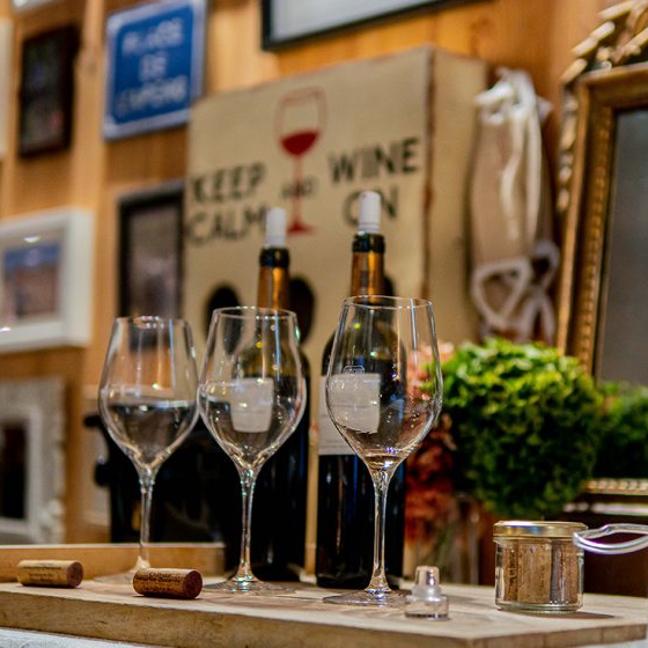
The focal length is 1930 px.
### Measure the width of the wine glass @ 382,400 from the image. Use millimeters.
Best guess: 84 mm.

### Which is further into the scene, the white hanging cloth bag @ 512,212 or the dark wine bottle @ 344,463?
The white hanging cloth bag is further away.

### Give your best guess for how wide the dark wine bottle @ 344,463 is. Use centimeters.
That'd be about 7.1 cm.

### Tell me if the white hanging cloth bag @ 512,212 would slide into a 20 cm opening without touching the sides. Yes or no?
yes

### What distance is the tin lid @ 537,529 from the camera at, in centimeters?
146.5 cm.

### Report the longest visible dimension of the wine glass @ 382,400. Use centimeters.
My estimate is 22.7 cm.

